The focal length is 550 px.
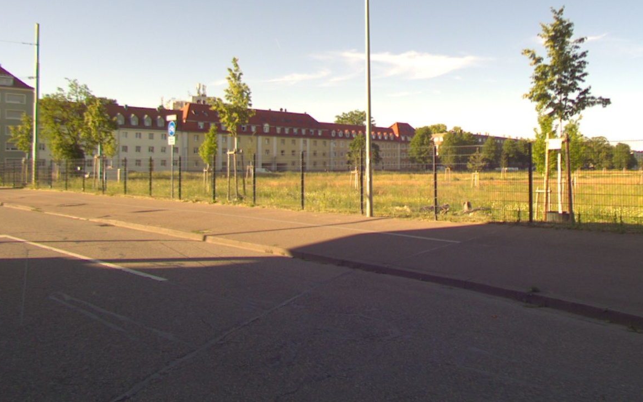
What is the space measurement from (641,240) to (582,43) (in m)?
5.18

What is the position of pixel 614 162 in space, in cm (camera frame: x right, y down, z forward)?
(562, -69, 1007)

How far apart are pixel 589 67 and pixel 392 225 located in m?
5.85

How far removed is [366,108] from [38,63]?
97.0ft

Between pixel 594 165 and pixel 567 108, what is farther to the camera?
pixel 567 108

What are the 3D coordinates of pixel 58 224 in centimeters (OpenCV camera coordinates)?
(-761, 62, 1698)

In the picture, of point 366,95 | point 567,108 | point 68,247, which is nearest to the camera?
point 68,247

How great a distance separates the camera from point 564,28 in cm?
1204

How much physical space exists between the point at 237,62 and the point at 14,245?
12770 millimetres

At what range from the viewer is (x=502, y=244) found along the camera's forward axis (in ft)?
32.4

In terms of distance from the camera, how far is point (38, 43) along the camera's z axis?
36.0 meters

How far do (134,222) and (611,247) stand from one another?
12215 mm

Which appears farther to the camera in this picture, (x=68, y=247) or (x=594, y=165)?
(x=68, y=247)

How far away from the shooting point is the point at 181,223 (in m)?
15.5

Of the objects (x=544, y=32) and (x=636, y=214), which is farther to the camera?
(x=636, y=214)

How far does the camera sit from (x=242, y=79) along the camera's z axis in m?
22.6

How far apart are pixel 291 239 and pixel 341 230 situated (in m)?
1.40

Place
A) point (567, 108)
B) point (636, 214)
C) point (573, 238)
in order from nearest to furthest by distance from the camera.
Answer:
point (573, 238), point (567, 108), point (636, 214)

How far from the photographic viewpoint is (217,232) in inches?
532

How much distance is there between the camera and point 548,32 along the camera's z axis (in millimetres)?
12503

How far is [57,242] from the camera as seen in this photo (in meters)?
12.5

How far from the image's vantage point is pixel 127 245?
39.7 ft

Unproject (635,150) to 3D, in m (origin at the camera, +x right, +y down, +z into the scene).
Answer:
(5.77, -0.89, 9.57)
